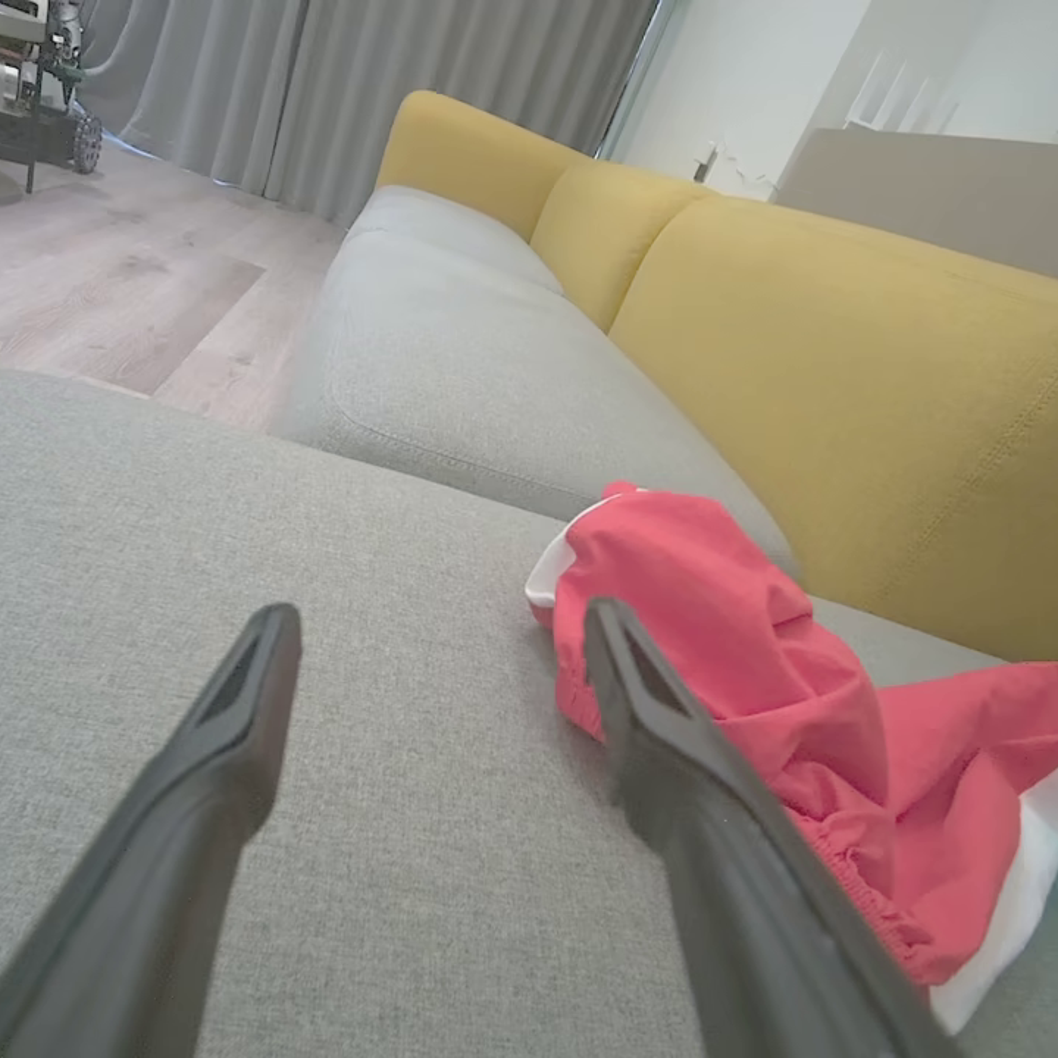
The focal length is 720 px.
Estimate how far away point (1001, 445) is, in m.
0.653
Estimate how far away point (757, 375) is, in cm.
102.9
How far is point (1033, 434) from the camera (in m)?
0.639
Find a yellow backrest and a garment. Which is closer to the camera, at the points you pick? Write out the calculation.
Yellow backrest: pixel (982, 431), depth ≈ 66.3 cm
Garment: pixel (936, 776), depth ≈ 31.3 cm
Compare the depths: 31.3 < 66.3
Answer: garment
